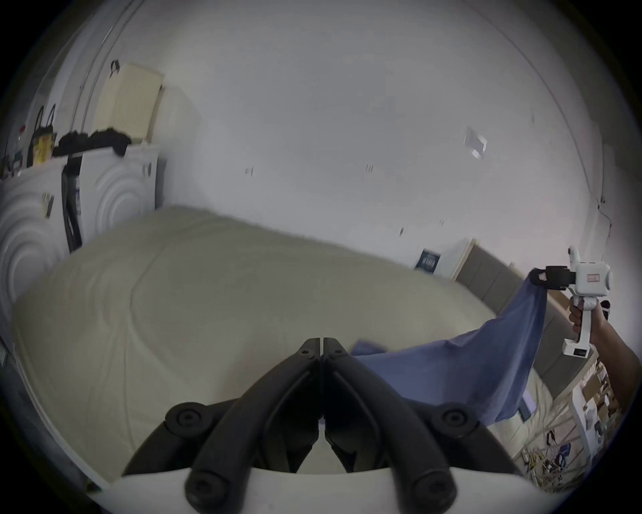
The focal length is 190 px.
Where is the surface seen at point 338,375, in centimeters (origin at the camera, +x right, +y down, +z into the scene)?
(0.8, 5.3, 7.6)

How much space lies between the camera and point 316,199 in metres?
1.031

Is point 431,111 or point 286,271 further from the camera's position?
point 431,111

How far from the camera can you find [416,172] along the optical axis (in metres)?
0.970

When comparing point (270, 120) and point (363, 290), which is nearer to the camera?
point (363, 290)

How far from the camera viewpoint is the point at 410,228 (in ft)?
3.691

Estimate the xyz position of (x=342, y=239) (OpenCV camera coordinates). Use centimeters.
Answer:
(13.0, -11.1, 113.9)

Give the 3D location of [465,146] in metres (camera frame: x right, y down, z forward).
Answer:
(0.958, -0.736, 0.875)

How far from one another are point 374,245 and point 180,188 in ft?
4.298

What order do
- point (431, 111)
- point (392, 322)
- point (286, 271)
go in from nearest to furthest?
point (392, 322) < point (286, 271) < point (431, 111)

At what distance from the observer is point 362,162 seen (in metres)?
0.948

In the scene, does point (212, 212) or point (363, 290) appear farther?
point (212, 212)

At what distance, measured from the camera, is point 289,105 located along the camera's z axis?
31.27 inches

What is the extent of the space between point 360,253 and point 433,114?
3.268 feet

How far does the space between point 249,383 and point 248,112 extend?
3.870 ft

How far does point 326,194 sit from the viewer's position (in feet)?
3.348

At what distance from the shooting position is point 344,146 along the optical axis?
2.986 ft

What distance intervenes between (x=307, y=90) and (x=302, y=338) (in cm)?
113.9

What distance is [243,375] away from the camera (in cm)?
29.4

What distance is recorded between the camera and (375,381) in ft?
0.213

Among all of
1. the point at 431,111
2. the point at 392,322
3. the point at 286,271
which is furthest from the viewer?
the point at 431,111

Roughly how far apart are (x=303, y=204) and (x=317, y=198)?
89 mm

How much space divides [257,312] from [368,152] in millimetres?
960
